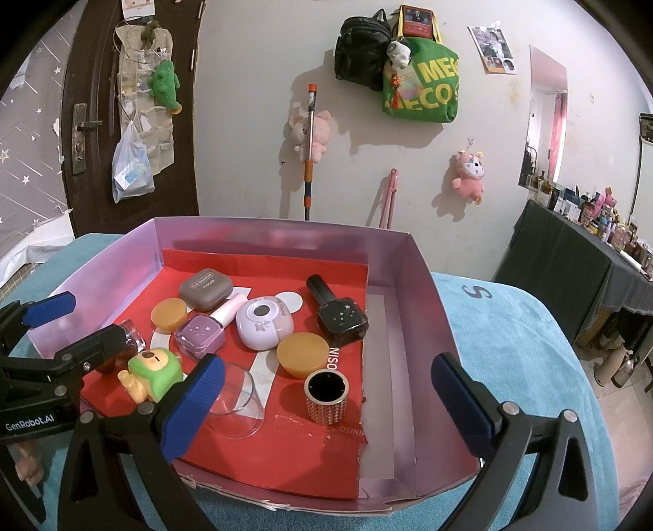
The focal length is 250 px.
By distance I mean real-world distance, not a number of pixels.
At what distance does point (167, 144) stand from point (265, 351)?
3.871 ft

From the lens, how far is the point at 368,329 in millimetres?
220

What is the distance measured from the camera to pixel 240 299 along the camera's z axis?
0.721 ft

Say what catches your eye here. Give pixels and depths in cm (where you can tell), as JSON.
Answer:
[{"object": "rhinestone-banded cup", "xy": [327, 395], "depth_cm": 14.5}, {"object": "black nail-polish bottle", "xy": [341, 321], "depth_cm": 19.5}, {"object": "lilac round compact", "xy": [264, 323], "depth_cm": 18.6}, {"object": "clear tumbler", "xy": [237, 402]}, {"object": "purple nail-polish bottle", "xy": [201, 336], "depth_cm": 17.4}, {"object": "grey eyeshadow case", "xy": [206, 287], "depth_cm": 22.4}]

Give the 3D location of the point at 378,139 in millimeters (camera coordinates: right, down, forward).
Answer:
(230, -650, 981)

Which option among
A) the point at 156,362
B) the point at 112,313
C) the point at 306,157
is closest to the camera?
the point at 156,362

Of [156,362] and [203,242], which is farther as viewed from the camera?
[203,242]

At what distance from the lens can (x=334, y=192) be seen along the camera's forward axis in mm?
1154

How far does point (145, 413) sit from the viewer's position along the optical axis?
58 mm

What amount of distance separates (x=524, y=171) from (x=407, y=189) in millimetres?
679

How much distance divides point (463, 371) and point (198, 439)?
0.507 ft

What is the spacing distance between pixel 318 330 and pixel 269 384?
66 millimetres

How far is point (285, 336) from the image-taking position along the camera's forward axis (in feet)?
0.617

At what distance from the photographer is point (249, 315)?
0.192 meters

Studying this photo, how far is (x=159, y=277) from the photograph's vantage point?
0.863ft

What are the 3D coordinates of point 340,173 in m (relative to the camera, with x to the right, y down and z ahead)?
(0.063, -0.517, 1.098)

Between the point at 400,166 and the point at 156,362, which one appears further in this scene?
the point at 400,166

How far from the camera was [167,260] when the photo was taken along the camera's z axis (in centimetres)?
27.1
